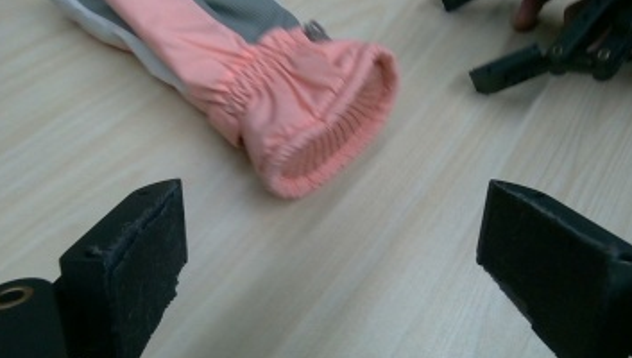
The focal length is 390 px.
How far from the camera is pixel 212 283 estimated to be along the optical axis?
178 mm

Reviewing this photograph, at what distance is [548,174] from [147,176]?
0.23 metres

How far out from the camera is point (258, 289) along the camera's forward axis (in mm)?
181

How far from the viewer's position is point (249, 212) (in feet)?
0.65

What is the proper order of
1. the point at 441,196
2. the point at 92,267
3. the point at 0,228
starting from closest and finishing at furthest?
the point at 92,267
the point at 0,228
the point at 441,196

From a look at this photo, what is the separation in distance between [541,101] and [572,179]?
62 mm

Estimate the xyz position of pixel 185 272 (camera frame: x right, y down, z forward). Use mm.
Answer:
(-61, 44, 179)

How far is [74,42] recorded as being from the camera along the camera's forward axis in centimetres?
23.0

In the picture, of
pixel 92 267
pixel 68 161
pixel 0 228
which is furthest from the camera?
pixel 68 161

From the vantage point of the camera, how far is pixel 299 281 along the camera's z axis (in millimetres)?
186

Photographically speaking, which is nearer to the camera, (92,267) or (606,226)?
(92,267)

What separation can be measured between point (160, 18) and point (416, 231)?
170 millimetres

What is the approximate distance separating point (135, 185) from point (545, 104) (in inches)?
10.52

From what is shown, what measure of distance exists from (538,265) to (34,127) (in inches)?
9.17

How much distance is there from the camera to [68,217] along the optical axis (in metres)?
0.18

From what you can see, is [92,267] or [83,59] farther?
[83,59]

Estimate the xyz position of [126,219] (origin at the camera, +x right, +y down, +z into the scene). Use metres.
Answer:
(-0.035, 0.007, 0.070)

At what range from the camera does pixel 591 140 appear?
26.4 cm

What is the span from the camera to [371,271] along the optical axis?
19.5cm

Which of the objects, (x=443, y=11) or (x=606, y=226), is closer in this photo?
(x=606, y=226)

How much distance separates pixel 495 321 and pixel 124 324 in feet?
0.60

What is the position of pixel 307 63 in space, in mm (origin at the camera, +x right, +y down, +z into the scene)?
(-5, -56, 187)

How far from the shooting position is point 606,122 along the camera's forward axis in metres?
0.27
